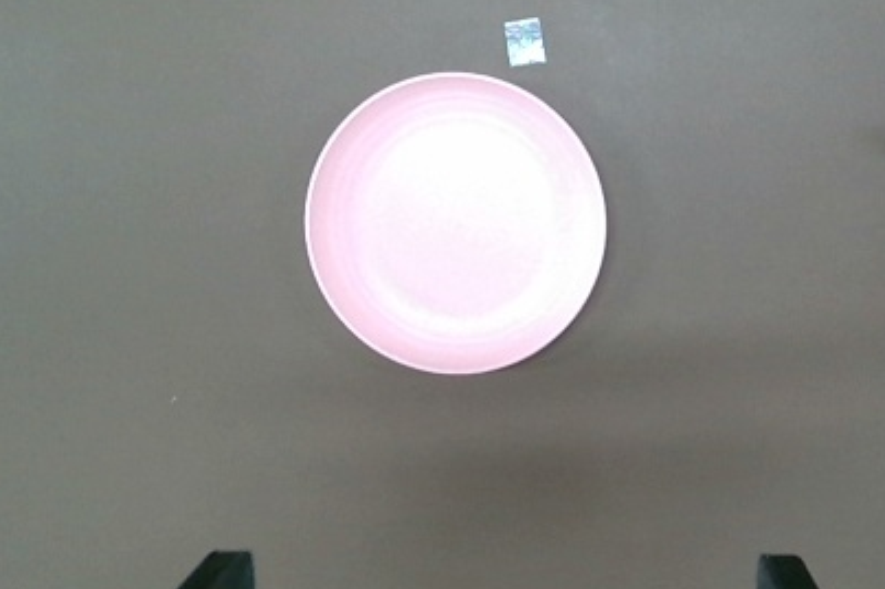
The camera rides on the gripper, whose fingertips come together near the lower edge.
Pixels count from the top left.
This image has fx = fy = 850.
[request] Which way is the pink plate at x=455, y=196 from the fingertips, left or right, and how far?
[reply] Roughly 2.4 inches to the left.
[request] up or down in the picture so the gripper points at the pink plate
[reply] The answer is up.
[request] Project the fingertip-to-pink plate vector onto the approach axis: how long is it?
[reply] That'd be 16.4 inches.
